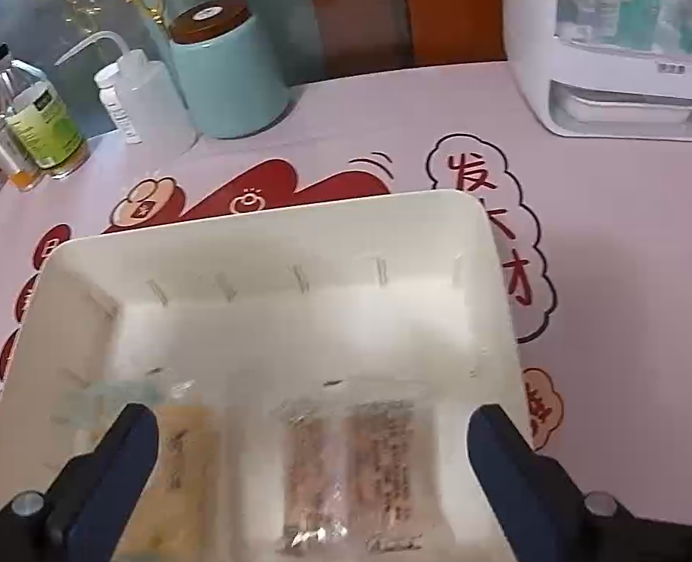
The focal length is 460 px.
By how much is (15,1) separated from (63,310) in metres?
0.446

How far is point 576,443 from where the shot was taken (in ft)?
0.839

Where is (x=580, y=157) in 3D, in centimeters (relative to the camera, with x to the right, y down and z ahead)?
(22.5, -11.7, 38.9)

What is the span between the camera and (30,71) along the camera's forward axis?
16.08 inches

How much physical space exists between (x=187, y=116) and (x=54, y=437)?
1.174 feet

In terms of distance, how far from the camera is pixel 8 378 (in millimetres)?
241

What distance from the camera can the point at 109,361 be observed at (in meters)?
0.339

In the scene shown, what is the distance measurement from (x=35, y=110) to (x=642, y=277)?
25.20 inches

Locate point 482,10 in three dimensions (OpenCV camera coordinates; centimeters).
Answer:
(16.6, -31.8, 45.9)

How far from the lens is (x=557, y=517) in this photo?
0.071 meters

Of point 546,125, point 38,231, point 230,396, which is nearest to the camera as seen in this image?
point 230,396

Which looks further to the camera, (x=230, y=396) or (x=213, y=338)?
(x=213, y=338)

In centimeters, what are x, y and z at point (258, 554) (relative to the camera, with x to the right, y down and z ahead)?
(-5.0, 16.5, 23.9)

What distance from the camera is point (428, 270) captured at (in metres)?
0.323

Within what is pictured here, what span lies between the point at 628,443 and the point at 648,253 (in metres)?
0.162

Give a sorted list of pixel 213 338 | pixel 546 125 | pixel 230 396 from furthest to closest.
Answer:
pixel 546 125 → pixel 213 338 → pixel 230 396

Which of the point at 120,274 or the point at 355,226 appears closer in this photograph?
the point at 355,226

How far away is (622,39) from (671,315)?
232mm

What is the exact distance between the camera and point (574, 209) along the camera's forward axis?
1.172ft

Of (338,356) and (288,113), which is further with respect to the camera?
(288,113)

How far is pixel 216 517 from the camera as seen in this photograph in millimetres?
248

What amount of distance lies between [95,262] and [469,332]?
281mm

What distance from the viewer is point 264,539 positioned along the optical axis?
9.73 inches
